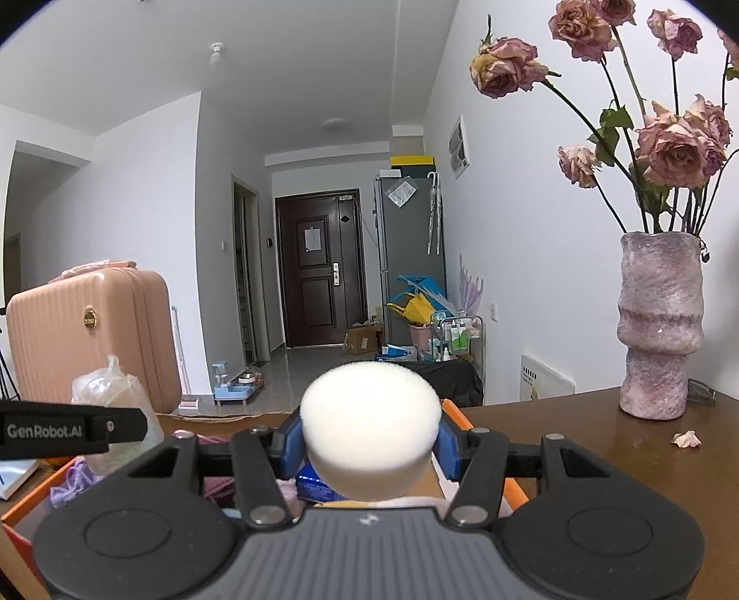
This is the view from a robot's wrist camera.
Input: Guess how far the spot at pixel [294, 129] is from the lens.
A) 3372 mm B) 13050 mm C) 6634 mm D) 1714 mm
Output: A) 3372 mm
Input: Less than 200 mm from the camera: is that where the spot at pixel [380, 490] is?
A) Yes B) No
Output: A) Yes
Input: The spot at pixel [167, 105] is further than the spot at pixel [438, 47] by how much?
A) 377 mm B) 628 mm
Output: A) 377 mm
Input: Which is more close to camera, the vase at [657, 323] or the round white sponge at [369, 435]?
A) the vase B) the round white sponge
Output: B) the round white sponge
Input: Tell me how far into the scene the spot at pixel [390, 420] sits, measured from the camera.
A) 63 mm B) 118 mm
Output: B) 118 mm
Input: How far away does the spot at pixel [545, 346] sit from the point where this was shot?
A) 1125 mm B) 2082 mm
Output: A) 1125 mm
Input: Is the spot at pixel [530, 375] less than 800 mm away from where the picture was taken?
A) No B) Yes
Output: A) No
